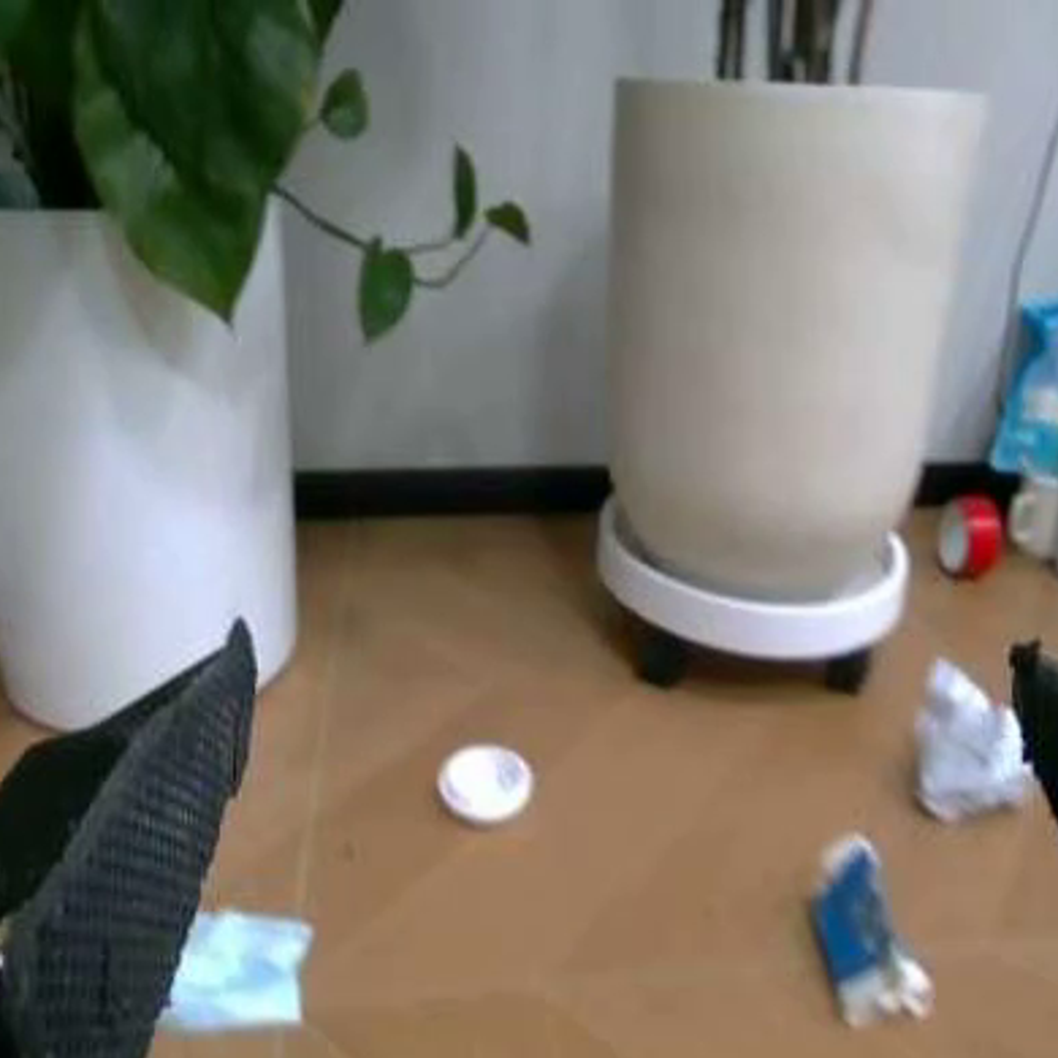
[request] In the actual world, the blue-white wrapper is how far from the crumpled tissue at (x=964, y=752) (cm)? Reply in plain English.
[reply] Somewhere around 26 centimetres.
[request] The white lid width (cm)? Reply in plain English.
[reply] It's about 10 centimetres across.
[request] What's the distance to the blue-white wrapper from the camera position (cm)? Reply in plain English.
[reply] Somewhere near 74 centimetres.
[request] Report the depth value at the pale tissue at (x=237, y=967). Measure in cm. Reply in plain English.
[reply] Depth: 75 centimetres.
